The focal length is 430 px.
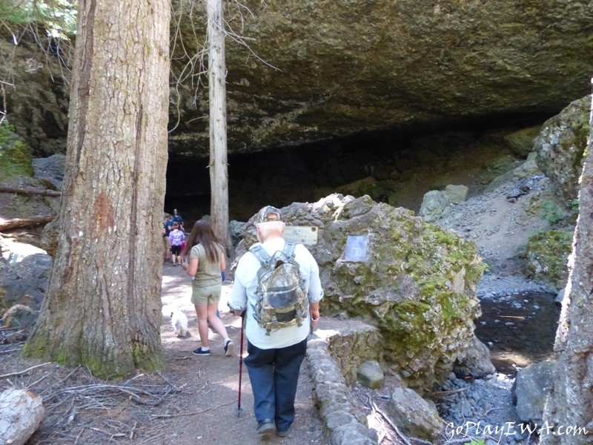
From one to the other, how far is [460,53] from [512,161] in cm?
594

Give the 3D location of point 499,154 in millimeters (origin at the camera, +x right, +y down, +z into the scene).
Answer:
(7918, -2649, 16812)

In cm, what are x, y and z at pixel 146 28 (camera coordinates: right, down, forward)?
(-121, -156, 347)

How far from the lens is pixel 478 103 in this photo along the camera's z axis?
1462 centimetres

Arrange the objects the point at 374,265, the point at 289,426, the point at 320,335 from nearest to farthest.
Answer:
the point at 289,426, the point at 320,335, the point at 374,265

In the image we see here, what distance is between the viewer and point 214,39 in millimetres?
8688

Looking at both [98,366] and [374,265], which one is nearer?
[98,366]

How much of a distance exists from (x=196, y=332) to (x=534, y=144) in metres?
13.7

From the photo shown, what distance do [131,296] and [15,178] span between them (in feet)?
25.9

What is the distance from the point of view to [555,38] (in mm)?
11320

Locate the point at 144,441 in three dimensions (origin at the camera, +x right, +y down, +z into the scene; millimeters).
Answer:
(-994, 1429, 2809)

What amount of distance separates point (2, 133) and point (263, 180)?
12866mm

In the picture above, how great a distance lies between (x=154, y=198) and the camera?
363 centimetres

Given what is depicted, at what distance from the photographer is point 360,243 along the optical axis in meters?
5.39

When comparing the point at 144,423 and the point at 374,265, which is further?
the point at 374,265

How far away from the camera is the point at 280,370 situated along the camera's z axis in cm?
274

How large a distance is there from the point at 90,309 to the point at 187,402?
3.45ft

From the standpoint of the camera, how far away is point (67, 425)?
9.04 feet

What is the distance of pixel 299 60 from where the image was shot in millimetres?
11883

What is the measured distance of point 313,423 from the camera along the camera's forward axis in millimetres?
3045

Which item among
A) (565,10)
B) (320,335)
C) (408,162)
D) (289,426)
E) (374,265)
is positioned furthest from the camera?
(408,162)

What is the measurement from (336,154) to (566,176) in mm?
10912

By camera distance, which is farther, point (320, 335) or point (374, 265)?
point (374, 265)
